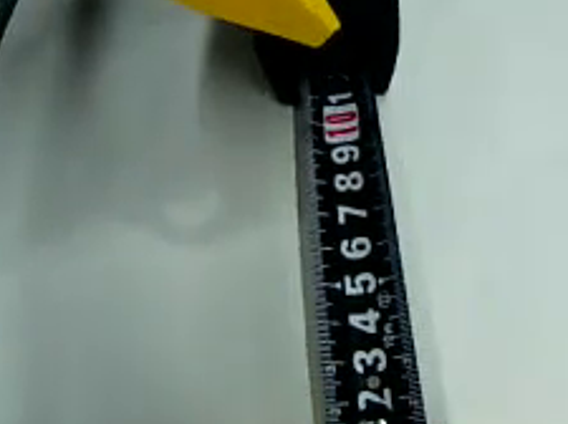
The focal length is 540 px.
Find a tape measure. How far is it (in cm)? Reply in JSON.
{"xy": [359, 326], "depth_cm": 12.6}
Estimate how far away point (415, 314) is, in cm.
14.1
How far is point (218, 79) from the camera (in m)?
0.182
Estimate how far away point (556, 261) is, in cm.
14.5
